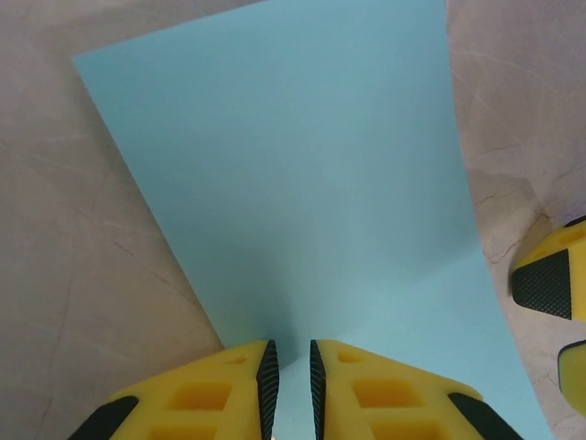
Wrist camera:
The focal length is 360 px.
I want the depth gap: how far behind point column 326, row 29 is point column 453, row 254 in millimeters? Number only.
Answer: 38
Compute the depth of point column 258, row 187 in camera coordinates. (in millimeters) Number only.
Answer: 84
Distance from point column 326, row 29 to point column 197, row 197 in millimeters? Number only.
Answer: 51
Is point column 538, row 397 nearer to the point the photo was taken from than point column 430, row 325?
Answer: No.
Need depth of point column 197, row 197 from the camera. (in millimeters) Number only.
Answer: 77
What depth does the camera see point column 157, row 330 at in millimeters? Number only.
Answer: 77
